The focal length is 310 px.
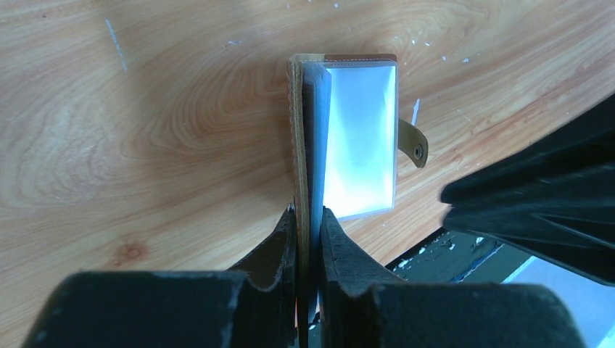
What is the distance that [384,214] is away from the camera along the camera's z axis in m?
0.252

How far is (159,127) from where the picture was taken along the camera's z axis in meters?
0.160

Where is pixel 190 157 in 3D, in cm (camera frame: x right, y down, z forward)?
(-6.7, -1.1, 17.1)

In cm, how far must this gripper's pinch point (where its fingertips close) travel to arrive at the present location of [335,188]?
3.8

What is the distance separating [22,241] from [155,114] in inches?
3.29

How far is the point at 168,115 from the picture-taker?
0.527 feet

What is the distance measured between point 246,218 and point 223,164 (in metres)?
0.038

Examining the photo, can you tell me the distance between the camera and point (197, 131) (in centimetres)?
16.9

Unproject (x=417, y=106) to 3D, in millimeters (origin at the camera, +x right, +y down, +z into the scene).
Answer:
(80, -55, 241)

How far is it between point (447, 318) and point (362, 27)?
0.668 ft

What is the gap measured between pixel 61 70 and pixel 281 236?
12.4cm

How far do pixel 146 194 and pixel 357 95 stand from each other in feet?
0.408

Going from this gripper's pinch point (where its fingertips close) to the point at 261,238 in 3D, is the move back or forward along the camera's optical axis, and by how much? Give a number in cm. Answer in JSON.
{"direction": "forward", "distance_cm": 5.5}

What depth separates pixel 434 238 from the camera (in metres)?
0.292

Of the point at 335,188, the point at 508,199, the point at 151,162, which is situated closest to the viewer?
the point at 508,199

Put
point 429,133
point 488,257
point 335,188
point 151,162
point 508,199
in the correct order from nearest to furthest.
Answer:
1. point 508,199
2. point 151,162
3. point 335,188
4. point 429,133
5. point 488,257

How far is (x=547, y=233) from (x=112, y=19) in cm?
21.8

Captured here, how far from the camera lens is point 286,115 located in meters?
0.191

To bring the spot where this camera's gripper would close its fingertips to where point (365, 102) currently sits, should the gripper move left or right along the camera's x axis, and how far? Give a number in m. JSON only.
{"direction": "right", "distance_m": 0.031}

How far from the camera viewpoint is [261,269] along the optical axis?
7.8cm

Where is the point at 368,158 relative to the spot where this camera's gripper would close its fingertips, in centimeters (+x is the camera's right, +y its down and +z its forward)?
(3.4, -2.8, 3.6)

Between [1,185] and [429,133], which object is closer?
[1,185]

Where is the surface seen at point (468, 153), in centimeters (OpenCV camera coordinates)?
(14.2, -2.2, 28.5)

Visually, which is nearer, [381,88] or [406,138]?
[381,88]

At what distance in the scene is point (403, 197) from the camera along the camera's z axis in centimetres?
25.8

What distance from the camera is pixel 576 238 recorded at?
13.8 cm

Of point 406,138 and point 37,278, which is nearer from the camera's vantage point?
point 37,278
